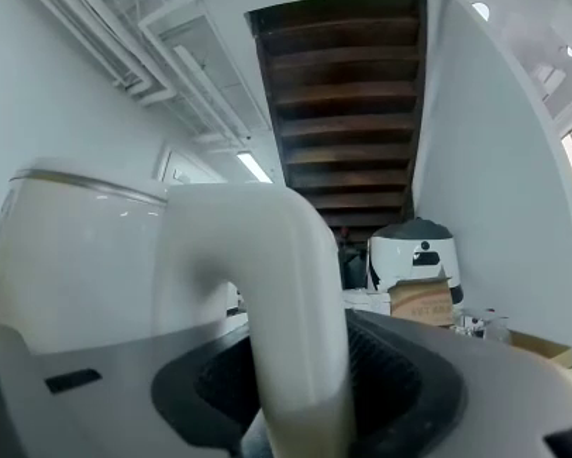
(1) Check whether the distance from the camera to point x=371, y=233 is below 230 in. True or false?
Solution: true
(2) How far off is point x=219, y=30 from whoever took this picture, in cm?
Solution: Around 120.9 cm.
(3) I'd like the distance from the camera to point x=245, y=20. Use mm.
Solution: 1132 mm from the camera.
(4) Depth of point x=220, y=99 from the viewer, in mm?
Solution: Roughly 1949 mm from the viewpoint.
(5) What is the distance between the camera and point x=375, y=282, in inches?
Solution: Roughly 49.9 in.
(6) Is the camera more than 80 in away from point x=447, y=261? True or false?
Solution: false
